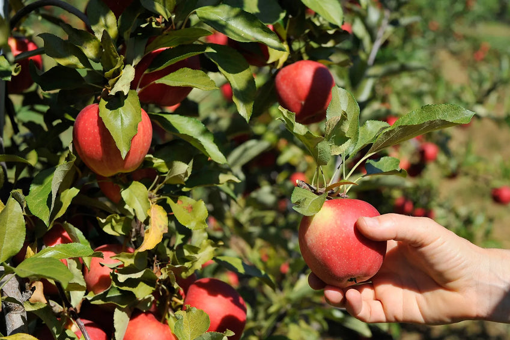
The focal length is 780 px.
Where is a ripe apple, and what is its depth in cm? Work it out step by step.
Location: (340, 243)
Edges: (324, 202), (357, 282)
Size in pixels = √((357 - 324)² + (282 - 202)²) = 87 px
True size ≈ 7.6 cm
Distance = focal length · true size / size in pixels = 780 · 7.6 / 87 = 68.1 cm
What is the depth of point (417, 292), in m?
0.820
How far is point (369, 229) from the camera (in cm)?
66.9
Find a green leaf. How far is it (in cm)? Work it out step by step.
Location: (421, 124)
Edges: (369, 151), (471, 112)
Size in pixels = √((471 - 369)² + (151 - 112)²) = 109 px
True size ≈ 9.1 cm
Distance = focal length · true size / size in pixels = 780 · 9.1 / 109 = 65.1 cm
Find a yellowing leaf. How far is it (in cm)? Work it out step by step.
Location: (154, 227)
Edges: (147, 250), (161, 206)
Size in pixels = √((161 - 147)² + (250 - 206)²) = 46 px
True size ≈ 4.0 cm
Distance = focal length · true size / size in pixels = 780 · 4.0 / 46 = 67.8 cm
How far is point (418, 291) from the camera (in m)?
0.820
